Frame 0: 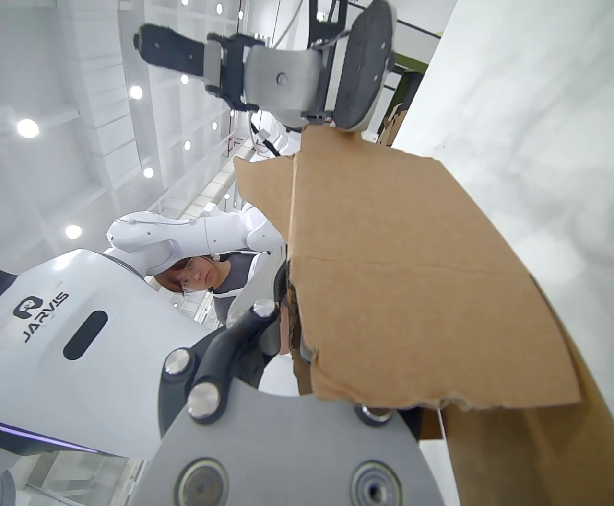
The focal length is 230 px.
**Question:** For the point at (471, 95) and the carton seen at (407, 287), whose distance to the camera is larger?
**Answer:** the point at (471, 95)

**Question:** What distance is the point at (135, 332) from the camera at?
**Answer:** 0.323 metres

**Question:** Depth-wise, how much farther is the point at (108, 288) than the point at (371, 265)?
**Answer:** 0.261 metres

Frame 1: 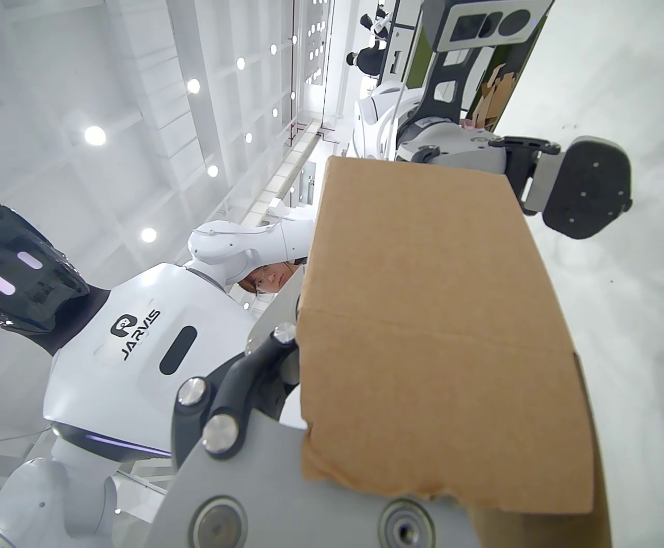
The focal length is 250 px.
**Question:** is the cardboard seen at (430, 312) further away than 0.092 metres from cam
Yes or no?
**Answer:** no

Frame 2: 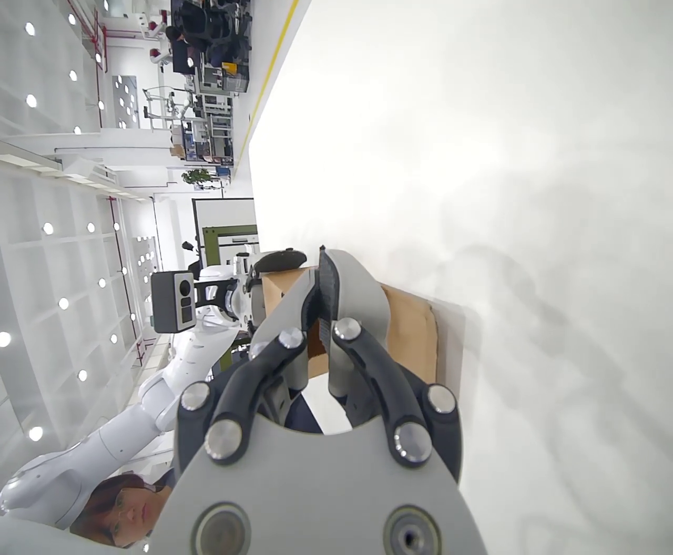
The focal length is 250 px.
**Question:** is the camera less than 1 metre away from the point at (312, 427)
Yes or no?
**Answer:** yes

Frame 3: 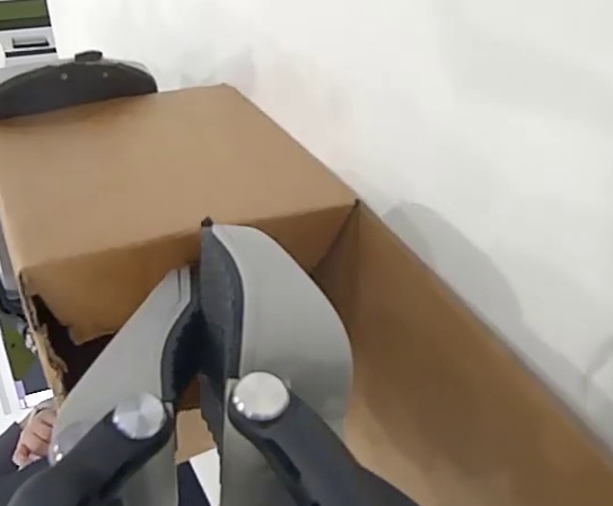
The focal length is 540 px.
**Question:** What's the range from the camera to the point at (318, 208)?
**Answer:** 0.123 metres

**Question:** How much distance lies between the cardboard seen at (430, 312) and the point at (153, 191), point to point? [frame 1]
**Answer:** 4.954 metres

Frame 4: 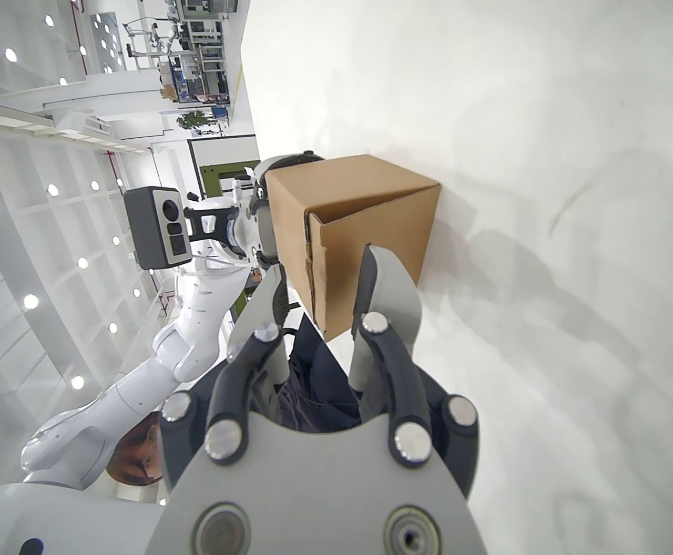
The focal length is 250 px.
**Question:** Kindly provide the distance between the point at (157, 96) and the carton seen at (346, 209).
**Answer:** 5.198 metres

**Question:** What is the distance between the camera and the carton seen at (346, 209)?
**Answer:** 0.124 metres

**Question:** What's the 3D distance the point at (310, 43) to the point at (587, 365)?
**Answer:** 0.309 metres

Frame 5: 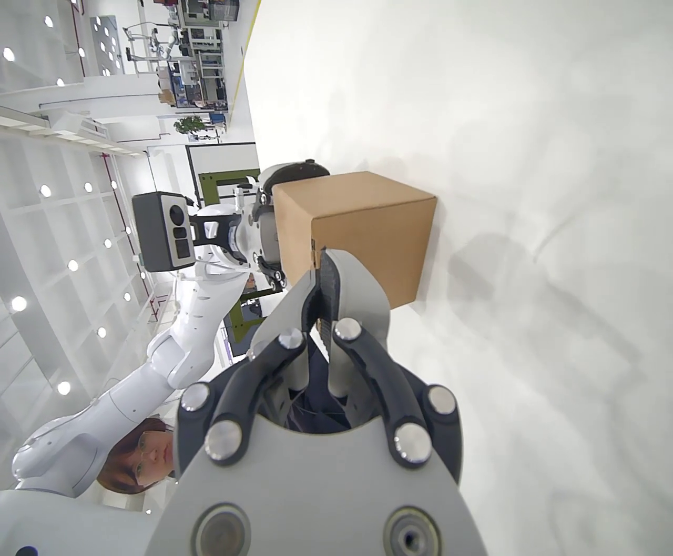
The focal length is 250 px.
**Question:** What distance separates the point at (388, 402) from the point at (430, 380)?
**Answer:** 0.149 metres

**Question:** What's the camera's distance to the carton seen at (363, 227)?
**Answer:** 0.137 metres

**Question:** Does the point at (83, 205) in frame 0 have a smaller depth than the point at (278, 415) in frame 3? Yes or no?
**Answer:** no

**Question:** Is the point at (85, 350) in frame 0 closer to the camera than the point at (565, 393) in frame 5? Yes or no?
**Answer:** no

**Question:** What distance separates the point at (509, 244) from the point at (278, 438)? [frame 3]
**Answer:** 0.045 metres

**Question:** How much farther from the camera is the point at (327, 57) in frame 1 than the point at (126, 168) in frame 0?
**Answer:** 1.419 metres

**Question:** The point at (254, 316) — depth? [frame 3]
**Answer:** 0.095 metres

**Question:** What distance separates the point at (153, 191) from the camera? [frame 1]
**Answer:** 3.933 metres

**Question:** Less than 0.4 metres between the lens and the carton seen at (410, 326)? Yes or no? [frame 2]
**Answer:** yes

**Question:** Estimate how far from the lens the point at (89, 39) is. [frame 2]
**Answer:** 3.665 metres

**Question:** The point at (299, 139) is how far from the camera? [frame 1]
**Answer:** 6.061 metres

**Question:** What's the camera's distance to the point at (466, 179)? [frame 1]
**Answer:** 0.104 metres

